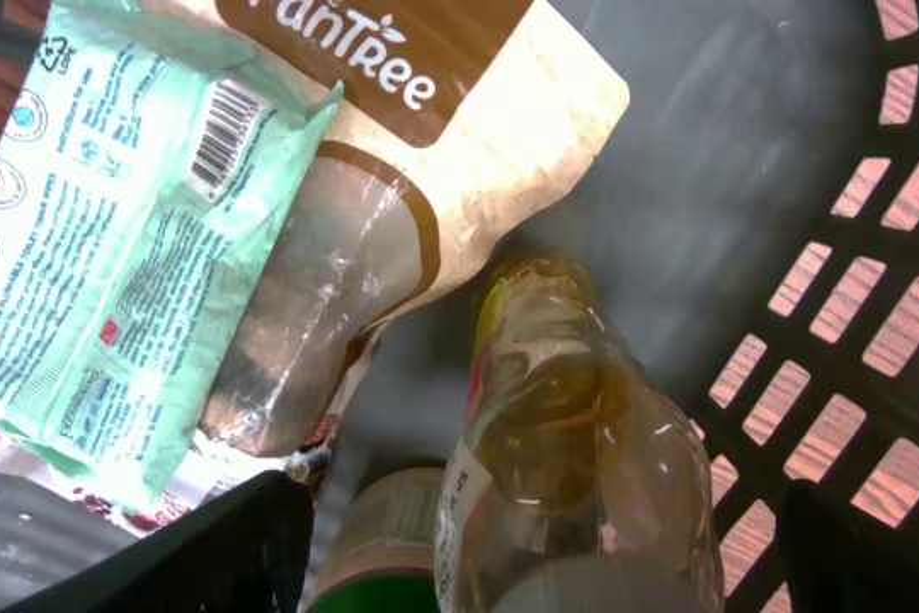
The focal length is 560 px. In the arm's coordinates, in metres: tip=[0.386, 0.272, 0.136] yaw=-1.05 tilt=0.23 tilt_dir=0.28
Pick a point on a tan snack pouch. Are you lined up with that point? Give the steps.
Tan snack pouch: pixel (480, 111)
Going straight down, the gripper lands at: (519, 330)
Error right in the image: about -0.012 m
Error up in the image: about 0.072 m
Image right, in the arm's axes = (cos(yaw), sin(yaw)) = (cos(-1.05), sin(-1.05)) = (0.498, -0.867)
Image up, in the arm's axes = (-sin(yaw), cos(yaw)) = (0.867, 0.498)
Move = error right * image right + error up * image up = -0.012 * (0.498, -0.867) + 0.072 * (0.867, 0.498) = (0.056, 0.046) m
New position = tip + move = (0.386, 0.272) + (0.056, 0.046) = (0.442, 0.318) m
Length of the move = sqrt(0.056^2 + 0.046^2) = 0.072 m
Lined up (within 0.02 m)? 0.072 >= 0.02, so no
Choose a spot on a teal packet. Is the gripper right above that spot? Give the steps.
Teal packet: pixel (159, 142)
Going straight down, the gripper lands at: (519, 330)
Error right in the image: about -0.093 m
Error up in the image: about 0.061 m
Image right, in the arm's axes = (cos(yaw), sin(yaw)) = (cos(-1.05), sin(-1.05)) = (0.498, -0.867)
Image up, in the arm's axes = (-sin(yaw), cos(yaw)) = (0.867, 0.498)
Move = error right * image right + error up * image up = -0.093 * (0.498, -0.867) + 0.061 * (0.867, 0.498) = (0.007, 0.111) m
New position = tip + move = (0.386, 0.272) + (0.007, 0.111) = (0.393, 0.383) m
Length of the move = sqrt(0.007^2 + 0.111^2) = 0.111 m
Lined up (within 0.02 m)? 0.111 >= 0.02, so no
